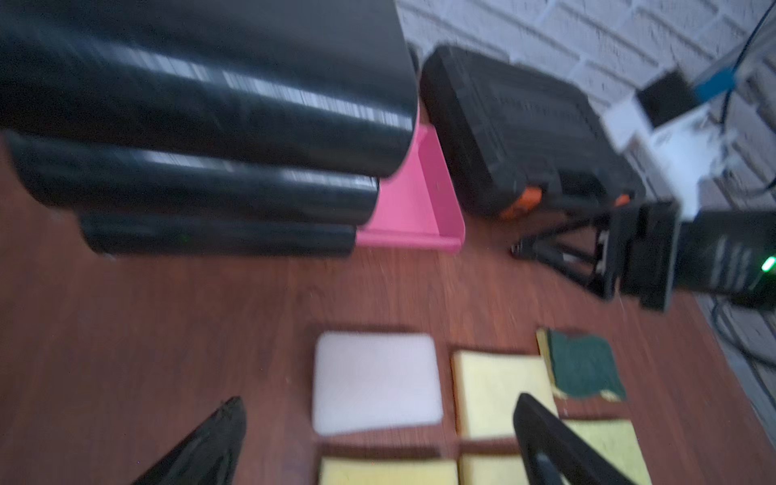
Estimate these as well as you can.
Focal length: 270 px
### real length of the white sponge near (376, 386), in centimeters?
about 11.2 cm

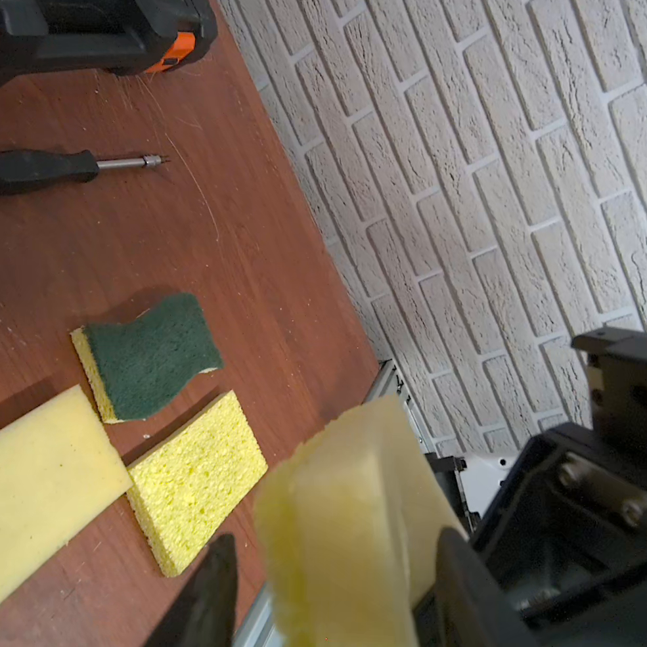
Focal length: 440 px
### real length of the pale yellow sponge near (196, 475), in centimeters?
about 11.6 cm

